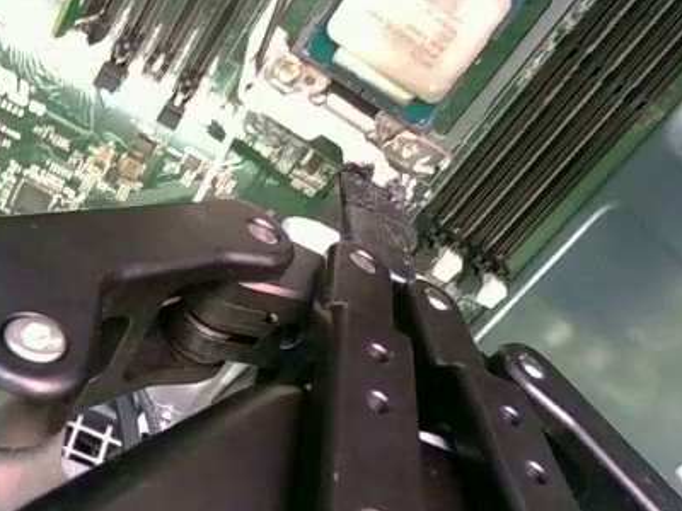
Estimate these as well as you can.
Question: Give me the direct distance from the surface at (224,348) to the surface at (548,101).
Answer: 15.5 cm

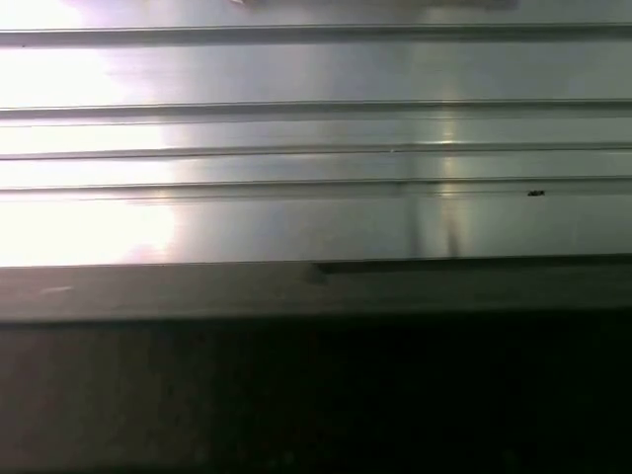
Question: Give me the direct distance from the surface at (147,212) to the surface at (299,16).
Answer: 13.6 cm

